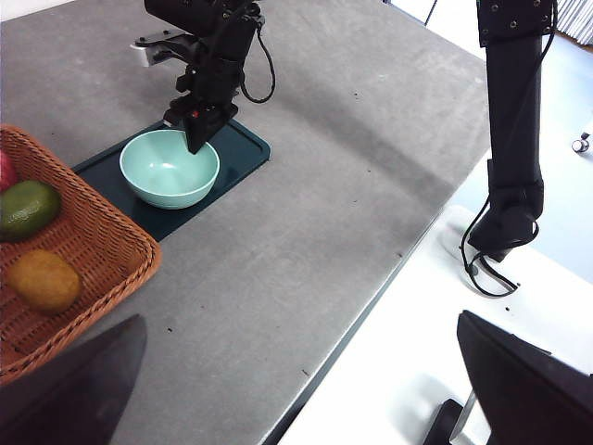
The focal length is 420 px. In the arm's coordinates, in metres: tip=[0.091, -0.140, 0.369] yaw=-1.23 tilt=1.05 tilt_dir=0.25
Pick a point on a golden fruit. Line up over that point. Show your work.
Golden fruit: pixel (41, 281)
Spot straight below the gripper: below the image
Error right in the image ≈ -0.224 m
Error up in the image ≈ 0.170 m
Image right, in the arm's axes = (cos(yaw), sin(yaw)) = (cos(-1.23), sin(-1.23)) = (0.334, -0.942)
Image up, in the arm's axes = (-sin(yaw), cos(yaw)) = (0.942, 0.334)
Move = error right × image right + error up × image up = -0.224 × (0.334, -0.942) + 0.170 × (0.942, 0.334) = (0.085, 0.268) m
Target = tip + move = (0.091, -0.140) + (0.085, 0.268) = (0.176, 0.128) m
Distance to move = √(0.085² + 0.268²) = 0.281 m
Lined up already (within 0.02 m)? 0.281 ≥ 0.02, so no
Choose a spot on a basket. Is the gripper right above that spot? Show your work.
Basket: pixel (112, 263)
Spot straight below the gripper: below the image
Error right in the image ≈ -0.179 m
Error up in the image ≈ 0.225 m
Image right, in the arm's axes = (cos(yaw), sin(yaw)) = (cos(-1.23), sin(-1.23)) = (0.334, -0.942)
Image up, in the arm's axes = (-sin(yaw), cos(yaw)) = (0.942, 0.334)
Move = error right × image right + error up × image up = -0.179 × (0.334, -0.942) + 0.225 × (0.942, 0.334) = (0.152, 0.244) m
Target = tip + move = (0.091, -0.140) + (0.152, 0.244) = (0.243, 0.104) m
Distance to move = √(0.152² + 0.244²) = 0.287 m
Lined up (within 0.02 m)? 0.287 ≥ 0.02, so no
